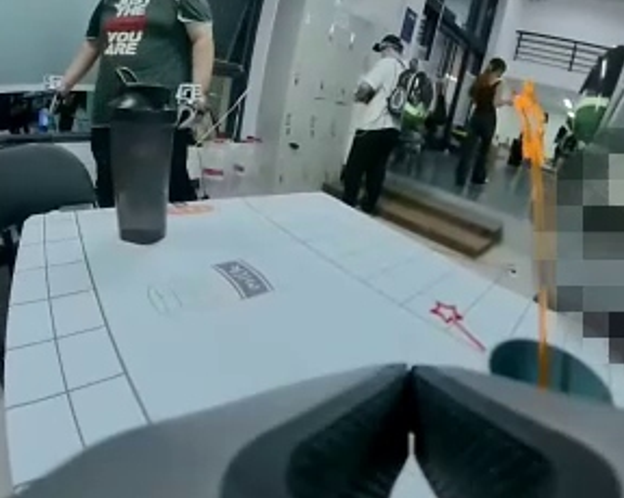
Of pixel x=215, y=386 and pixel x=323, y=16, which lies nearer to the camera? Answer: Pixel x=215, y=386.
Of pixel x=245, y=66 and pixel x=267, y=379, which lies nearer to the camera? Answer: Pixel x=267, y=379.
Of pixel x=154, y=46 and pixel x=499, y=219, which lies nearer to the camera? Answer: Pixel x=154, y=46.
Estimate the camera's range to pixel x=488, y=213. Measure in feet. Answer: 9.4 feet.
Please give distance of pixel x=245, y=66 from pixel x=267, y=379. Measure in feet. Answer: 10.9 feet.
